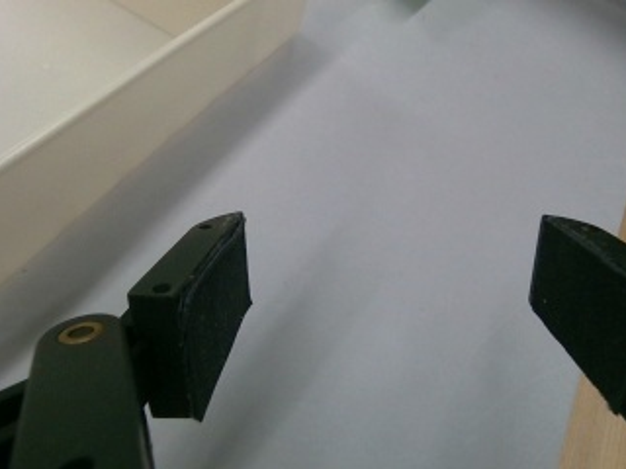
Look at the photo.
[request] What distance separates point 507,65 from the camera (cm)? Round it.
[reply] 25 centimetres
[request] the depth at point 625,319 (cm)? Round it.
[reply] 7 centimetres
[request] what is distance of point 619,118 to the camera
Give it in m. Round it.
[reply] 0.24 metres
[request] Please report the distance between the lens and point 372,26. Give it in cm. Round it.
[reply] 24 centimetres
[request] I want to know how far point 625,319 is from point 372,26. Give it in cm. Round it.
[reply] 22 centimetres
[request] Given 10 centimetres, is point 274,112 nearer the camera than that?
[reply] No
